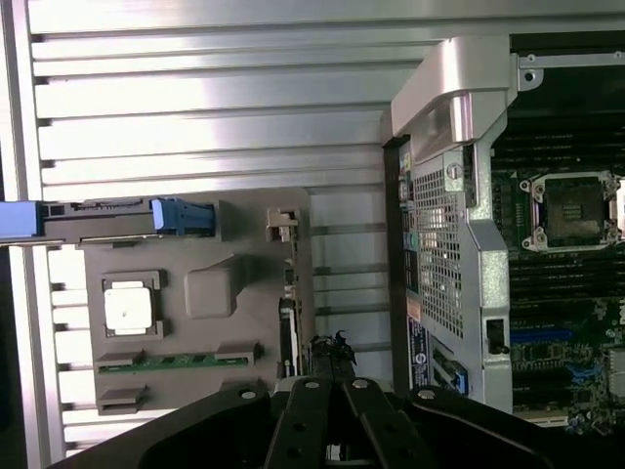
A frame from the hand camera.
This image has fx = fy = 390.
In three-dimensional space, how far apart are the tray located at (200, 245) and the gpu located at (285, 327)?
Answer:
13 cm.
How far apart are the spot at (408, 277) and the spot at (16, 40) in real space, point to point?
Answer:
44 cm.
Distance of the spot at (476, 409) relative to the spot at (475, 344)?
Answer:
14 cm.
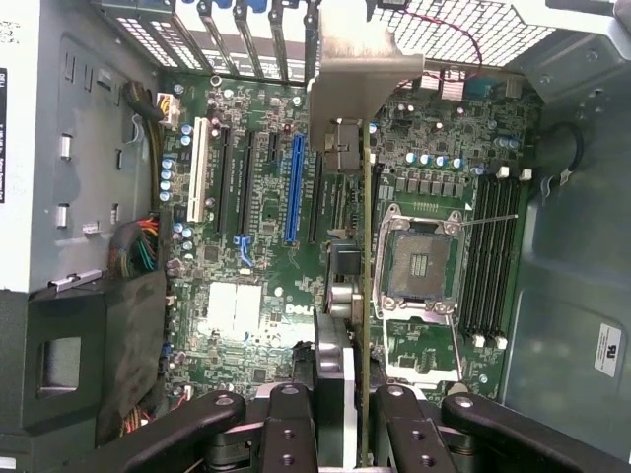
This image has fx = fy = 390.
In three-dimensional space, how far apart are the spot at (420, 356) and the motherboard located at (246, 296)?
Answer:
17 cm.
How far apart are the spot at (266, 223) and the spot at (414, 382) in real space, point to point?
Answer:
18 cm.
Distance of the spot at (546, 298) relative to the spot at (244, 388)?
Answer:
27 cm.
